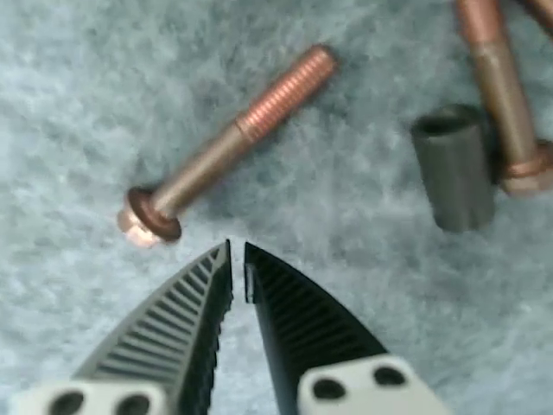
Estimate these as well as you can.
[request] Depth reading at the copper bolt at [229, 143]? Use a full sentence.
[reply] The range from the camera to the copper bolt at [229, 143] is 11.1cm.
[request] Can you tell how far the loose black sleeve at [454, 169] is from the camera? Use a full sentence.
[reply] The image puts the loose black sleeve at [454, 169] at a depth of 10.8cm.
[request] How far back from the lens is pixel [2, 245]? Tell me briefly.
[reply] The depth at pixel [2, 245] is 13.0cm.
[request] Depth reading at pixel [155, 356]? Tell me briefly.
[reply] Pixel [155, 356] sits 8.4cm from the camera.
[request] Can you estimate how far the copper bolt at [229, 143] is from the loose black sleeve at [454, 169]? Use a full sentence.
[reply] The distance separating the loose black sleeve at [454, 169] and the copper bolt at [229, 143] is roughly 6.3cm.
